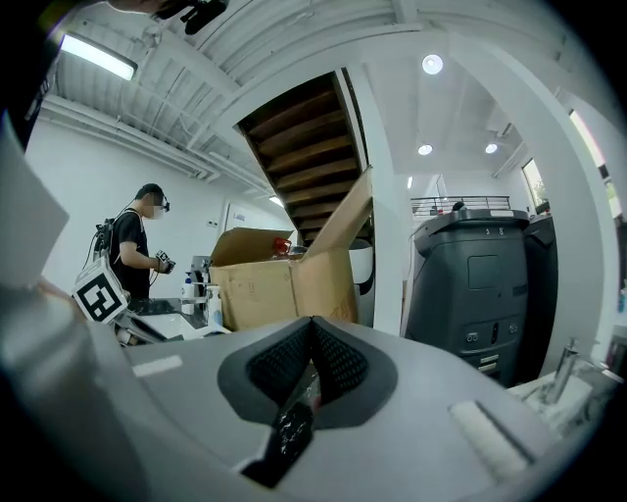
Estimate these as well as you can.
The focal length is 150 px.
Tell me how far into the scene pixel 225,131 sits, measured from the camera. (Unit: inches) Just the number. 53.3
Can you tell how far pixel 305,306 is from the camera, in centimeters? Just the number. 35.8
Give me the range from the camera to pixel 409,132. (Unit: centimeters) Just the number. 315.4
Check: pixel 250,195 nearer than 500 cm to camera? yes
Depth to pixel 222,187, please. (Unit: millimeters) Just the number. 2533
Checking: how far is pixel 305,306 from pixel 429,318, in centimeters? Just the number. 56.8
